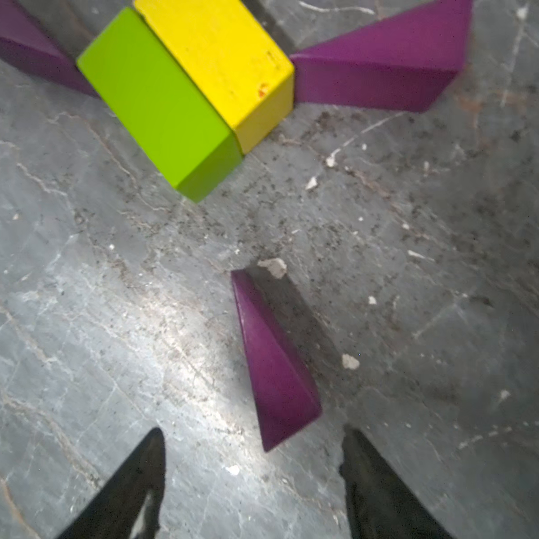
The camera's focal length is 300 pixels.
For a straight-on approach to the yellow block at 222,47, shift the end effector one centimetre to the left and eleven centimetres up.
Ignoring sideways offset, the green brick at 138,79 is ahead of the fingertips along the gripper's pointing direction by seven centimetres.
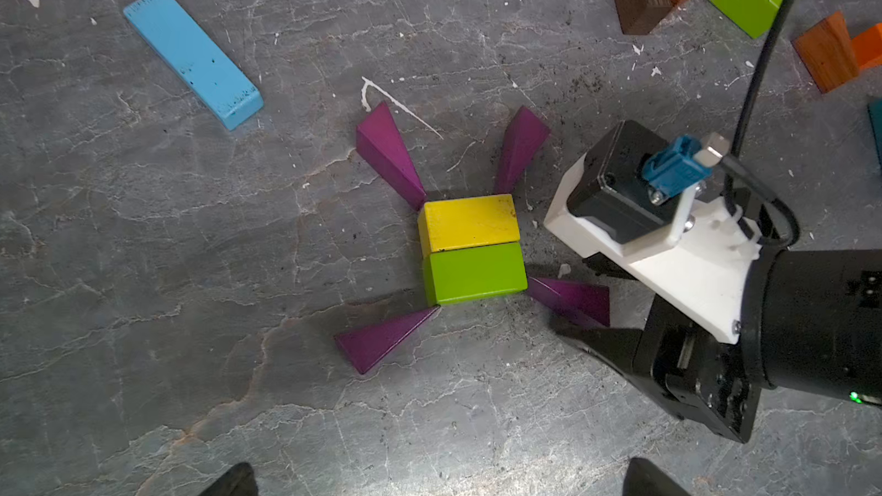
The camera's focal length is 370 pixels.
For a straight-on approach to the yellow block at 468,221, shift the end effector two centimetres to the right and one centimetre up.
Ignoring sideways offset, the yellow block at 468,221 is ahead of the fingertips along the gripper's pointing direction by sixteen centimetres.
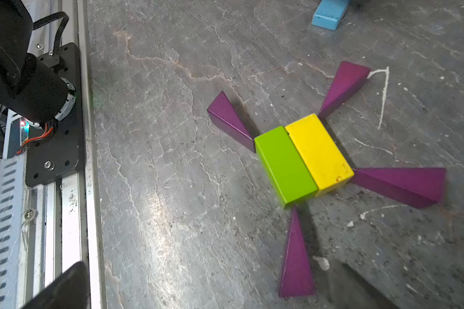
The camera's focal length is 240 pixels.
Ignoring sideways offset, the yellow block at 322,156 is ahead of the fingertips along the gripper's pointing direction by eleven centimetres.
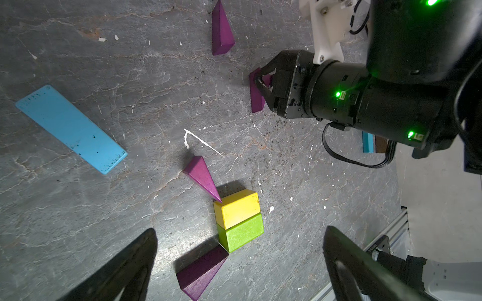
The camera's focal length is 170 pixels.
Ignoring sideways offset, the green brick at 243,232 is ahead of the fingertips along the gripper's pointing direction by nine centimetres.
